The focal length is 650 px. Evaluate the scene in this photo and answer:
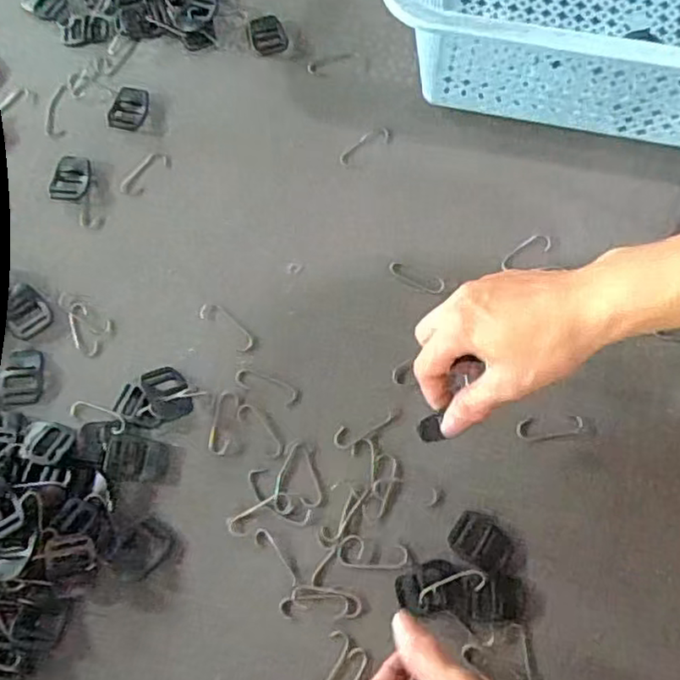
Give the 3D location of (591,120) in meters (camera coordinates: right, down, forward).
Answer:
(0.188, -0.164, 0.483)

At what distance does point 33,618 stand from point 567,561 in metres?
0.337

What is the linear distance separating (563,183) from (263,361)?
26.0 cm

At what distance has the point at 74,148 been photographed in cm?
51.0

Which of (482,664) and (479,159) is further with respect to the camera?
(479,159)

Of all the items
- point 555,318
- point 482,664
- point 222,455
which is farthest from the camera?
point 222,455

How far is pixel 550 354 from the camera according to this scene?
329 millimetres

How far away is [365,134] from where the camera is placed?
0.507 metres

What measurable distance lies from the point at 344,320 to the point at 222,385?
9.8cm

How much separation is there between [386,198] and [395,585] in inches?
10.85

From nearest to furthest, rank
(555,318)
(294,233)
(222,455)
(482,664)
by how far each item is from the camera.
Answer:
1. (555,318)
2. (482,664)
3. (222,455)
4. (294,233)

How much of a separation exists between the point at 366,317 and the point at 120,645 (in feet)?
0.870

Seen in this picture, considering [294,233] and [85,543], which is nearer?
[85,543]

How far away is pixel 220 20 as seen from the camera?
542mm

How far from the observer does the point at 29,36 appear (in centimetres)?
54.4

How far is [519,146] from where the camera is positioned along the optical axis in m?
0.500

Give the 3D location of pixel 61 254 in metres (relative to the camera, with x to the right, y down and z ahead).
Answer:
(-0.209, -0.064, 0.484)

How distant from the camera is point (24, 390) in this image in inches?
17.80

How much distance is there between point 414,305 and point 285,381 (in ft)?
0.348

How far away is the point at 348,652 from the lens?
15.52 inches

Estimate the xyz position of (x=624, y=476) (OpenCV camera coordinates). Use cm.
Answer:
(18.6, 8.9, 42.2)

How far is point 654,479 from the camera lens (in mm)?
421
